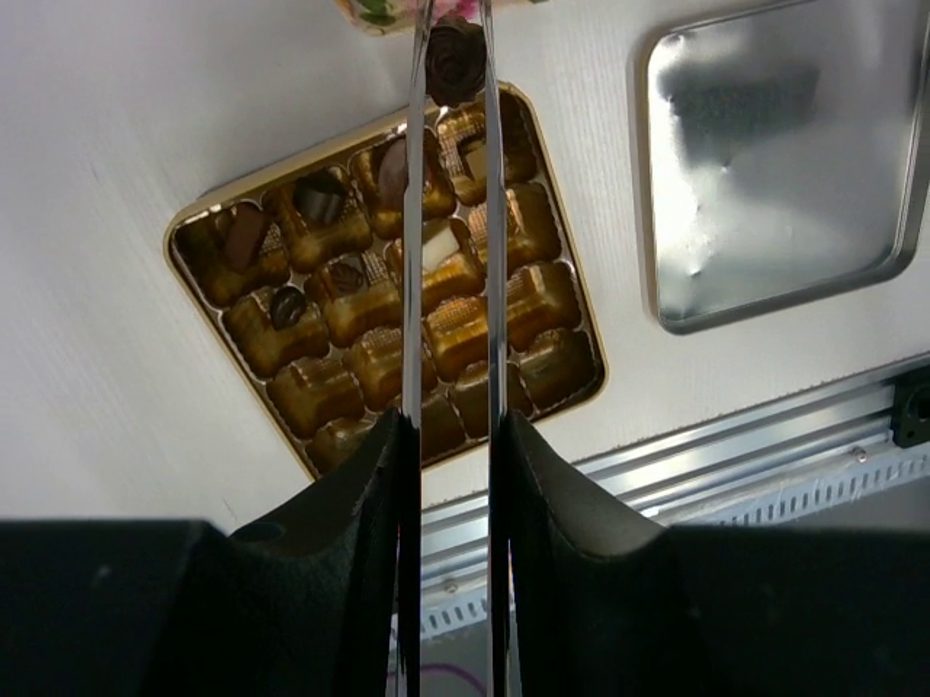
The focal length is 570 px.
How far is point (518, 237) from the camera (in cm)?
30.7
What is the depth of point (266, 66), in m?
0.278
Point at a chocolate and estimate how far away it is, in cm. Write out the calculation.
Pixel: (288, 304)
Edge pixels: (273, 328), (299, 289)
Span in pixels = √((299 - 273)² + (328 - 289)²) = 47 px
Physical span ≈ 2.5 cm
Depth = focal length · physical span / span in pixels = 570 · 2.5 / 47 = 30.3 cm
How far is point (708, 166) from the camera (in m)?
0.341
